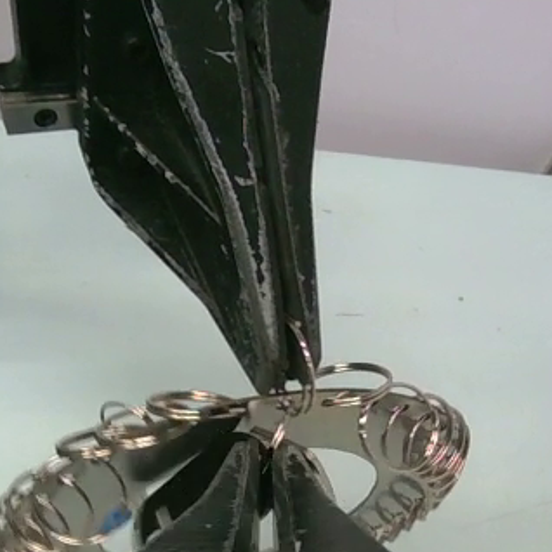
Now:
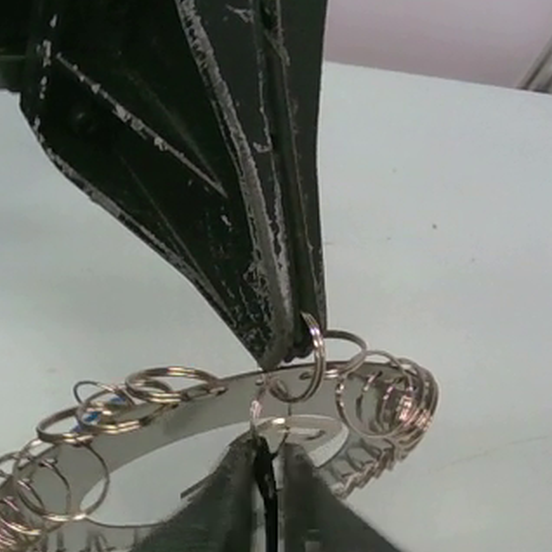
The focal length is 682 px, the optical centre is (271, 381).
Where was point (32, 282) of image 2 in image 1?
[79, 348]
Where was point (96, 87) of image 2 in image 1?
[122, 126]
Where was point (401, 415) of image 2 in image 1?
moved
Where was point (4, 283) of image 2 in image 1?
[54, 350]
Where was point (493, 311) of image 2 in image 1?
[523, 376]
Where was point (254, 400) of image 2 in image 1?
moved
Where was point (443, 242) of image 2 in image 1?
[471, 311]
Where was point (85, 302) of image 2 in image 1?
[128, 367]
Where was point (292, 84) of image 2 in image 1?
[278, 115]
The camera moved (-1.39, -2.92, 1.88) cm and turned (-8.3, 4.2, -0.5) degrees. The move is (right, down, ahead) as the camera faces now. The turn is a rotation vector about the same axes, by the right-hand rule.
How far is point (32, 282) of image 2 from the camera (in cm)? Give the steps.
Same point in image 1: (79, 348)
Lens distortion: small
With the camera's turn undone = (79, 348) rotated by (8.3, -4.2, 0.5) degrees = (20, 244)
Disparity in y = 244 - 282 = -38 px
Pixels from centre = 244 - 381 = -137 px
Depth = (focal length * move down - pixels from centre * move ahead) / disparity = (682 * (-2.92) - (-137) * 1.88) / (-38) = (-1991.44 - (-257.56)) / (-38) = -1733.88 / (-38) = 45.6 cm
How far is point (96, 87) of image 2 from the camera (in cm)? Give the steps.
Same point in image 1: (122, 126)
Lens distortion: small
With the camera's turn undone = (122, 126) rotated by (8.3, -4.2, 0.5) degrees = (59, -2)
Disparity in y = -2 - 87 = -89 px
Pixels from centre = -2 - 381 = -383 px
Depth = (focal length * move down - pixels from centre * move ahead) / disparity = (682 * (-2.92) - (-383) * 1.88) / (-89) = (-1991.44 - (-720.04)) / (-89) = -1271.4 / (-89) = 14.3 cm
